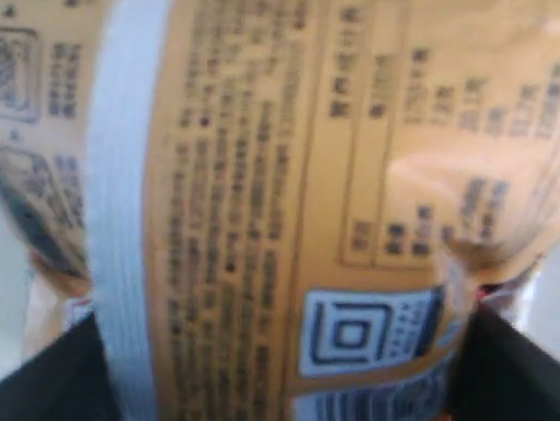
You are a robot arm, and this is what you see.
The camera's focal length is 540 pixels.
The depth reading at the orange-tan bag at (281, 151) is 0.068 m.
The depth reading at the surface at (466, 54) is 0.066 m.
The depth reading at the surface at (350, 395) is 0.084 m.
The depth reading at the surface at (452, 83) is 0.066 m.
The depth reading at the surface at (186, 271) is 0.075 m.
